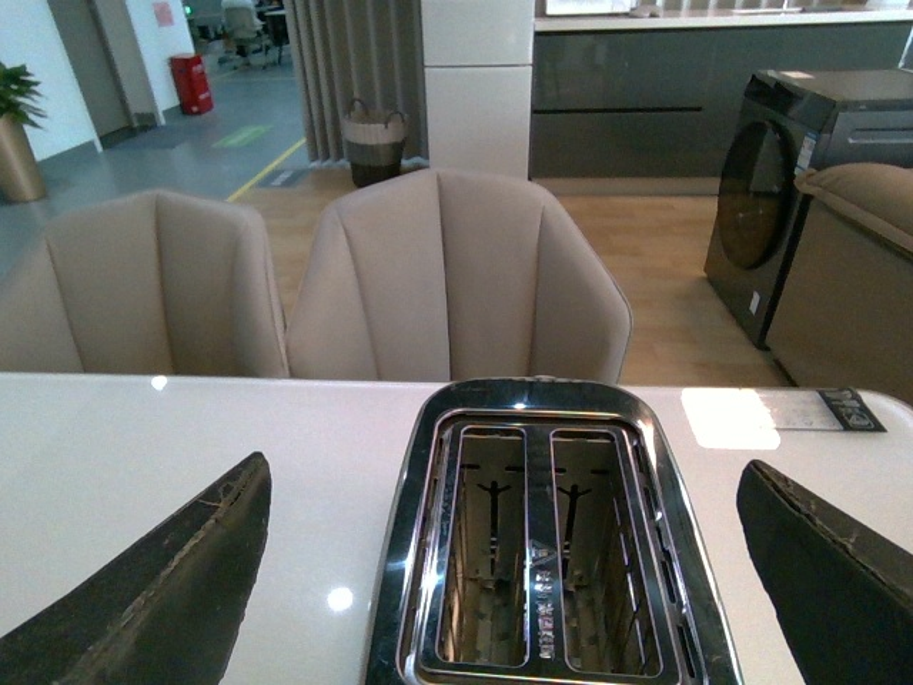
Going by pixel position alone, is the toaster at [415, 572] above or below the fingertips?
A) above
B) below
B

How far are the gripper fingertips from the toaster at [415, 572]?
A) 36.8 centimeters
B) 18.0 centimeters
B

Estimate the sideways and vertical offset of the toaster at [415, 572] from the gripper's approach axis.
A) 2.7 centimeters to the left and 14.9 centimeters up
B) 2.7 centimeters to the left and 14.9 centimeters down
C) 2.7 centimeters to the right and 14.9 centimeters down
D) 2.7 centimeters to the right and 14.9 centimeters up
B

